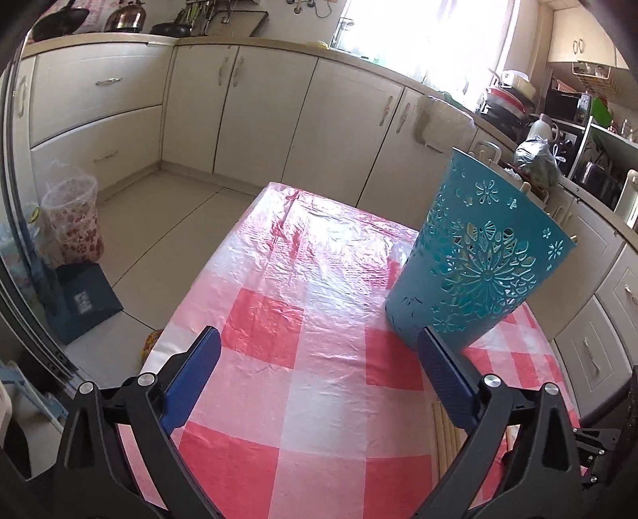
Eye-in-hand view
Let me know the depth of the point at x=218, y=149.
[1] 106 centimetres
[2] 161 centimetres
Answer:
1
Say the depth of the point at x=521, y=263.
[1] 6 centimetres
[2] 12 centimetres
[3] 3 centimetres
[4] 2 centimetres
Answer:
2
How far is the point at x=205, y=197 from where the picture was taken?
[1] 108 centimetres
[2] 202 centimetres
Answer:
1
Looking at this photo, is the point at x=418, y=410 farther from the camera than the point at x=176, y=387?
[1] No
[2] Yes
Answer:
2
So how far away from us is the point at x=183, y=175 in this picture?
[1] 370 centimetres
[2] 171 centimetres
[3] 117 centimetres
[4] 252 centimetres
Answer:
3
